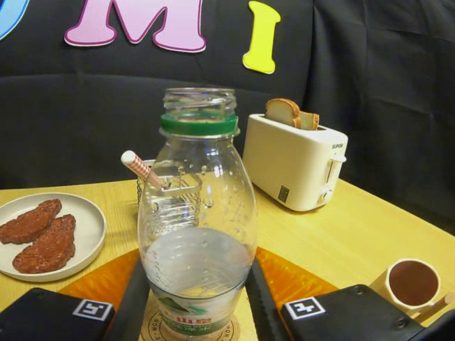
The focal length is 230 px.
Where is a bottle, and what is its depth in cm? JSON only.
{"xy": [197, 223], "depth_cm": 8.9}
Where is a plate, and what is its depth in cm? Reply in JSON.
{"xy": [72, 208], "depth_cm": 31.4}
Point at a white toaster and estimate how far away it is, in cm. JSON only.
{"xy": [293, 157], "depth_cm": 35.2}
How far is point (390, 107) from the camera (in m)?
0.659
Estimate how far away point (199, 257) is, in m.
0.090
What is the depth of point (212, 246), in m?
0.091
